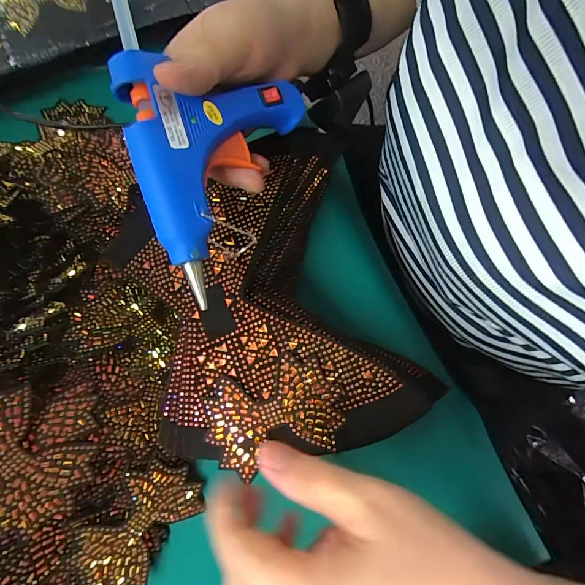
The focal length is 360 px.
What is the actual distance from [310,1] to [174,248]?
183 mm

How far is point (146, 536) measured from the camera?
0.24 metres

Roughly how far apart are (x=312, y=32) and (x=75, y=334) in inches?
9.85

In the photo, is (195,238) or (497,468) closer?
(195,238)

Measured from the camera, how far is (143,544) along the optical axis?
0.787ft

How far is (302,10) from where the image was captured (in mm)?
222

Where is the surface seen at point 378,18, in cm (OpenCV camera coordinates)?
(6.6, -21.3, 28.1)

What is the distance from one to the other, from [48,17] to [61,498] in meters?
0.38

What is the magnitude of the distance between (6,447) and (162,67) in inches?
8.72

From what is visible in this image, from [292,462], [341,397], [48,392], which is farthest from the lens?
[48,392]

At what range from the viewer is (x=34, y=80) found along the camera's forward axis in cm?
31.0

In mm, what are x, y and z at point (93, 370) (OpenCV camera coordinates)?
(-136, 54, 247)

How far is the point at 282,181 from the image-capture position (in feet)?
0.81

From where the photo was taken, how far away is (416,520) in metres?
0.14

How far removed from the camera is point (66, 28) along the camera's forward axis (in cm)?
30.7

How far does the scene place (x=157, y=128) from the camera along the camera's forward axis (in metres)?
0.17

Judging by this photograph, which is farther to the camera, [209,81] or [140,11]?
[140,11]

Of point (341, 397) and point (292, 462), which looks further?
point (341, 397)

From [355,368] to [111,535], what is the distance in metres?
0.19

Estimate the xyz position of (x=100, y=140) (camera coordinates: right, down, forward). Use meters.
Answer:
(-0.156, -0.124, 0.294)

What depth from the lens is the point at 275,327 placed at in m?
0.22

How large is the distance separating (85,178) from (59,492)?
0.21 m

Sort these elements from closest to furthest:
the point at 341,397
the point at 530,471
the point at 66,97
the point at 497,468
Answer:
the point at 341,397
the point at 497,468
the point at 66,97
the point at 530,471
